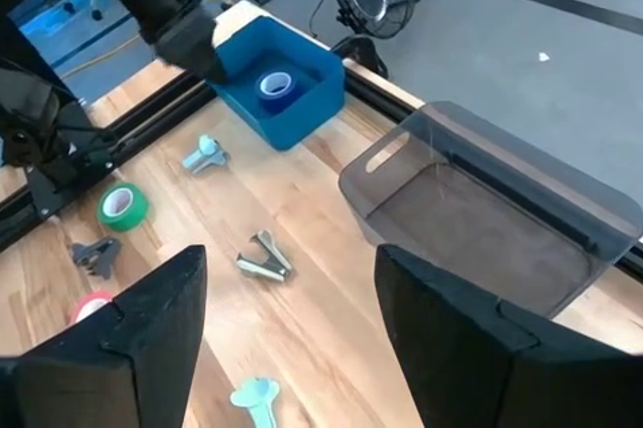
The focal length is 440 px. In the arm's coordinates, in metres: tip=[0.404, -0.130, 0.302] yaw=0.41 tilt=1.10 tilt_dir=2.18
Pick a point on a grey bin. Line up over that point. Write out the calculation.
Grey bin: pixel (504, 214)
Spot straight below the gripper: below the picture
Gap right in the picture ~ 0.126 m
Gap up in the picture ~ 0.194 m
Picture right, in the arm's axes = (cos(yaw), sin(yaw)) = (cos(0.41), sin(0.41)) = (0.917, 0.399)
Picture up, in the arm's axes = (-sin(yaw), cos(yaw)) = (-0.399, 0.917)
Move = gap right * picture right + gap up * picture up = 0.126 * (0.917, 0.399) + 0.194 * (-0.399, 0.917) = (0.038, 0.228) m
Goal = tip + move = (0.404, -0.130) + (0.038, 0.228) = (0.442, 0.098) m
Length of the move = sqrt(0.038**2 + 0.228**2) = 0.231 m
Lined up before moving (within 0.02 m)? 0.231 >= 0.02, so no
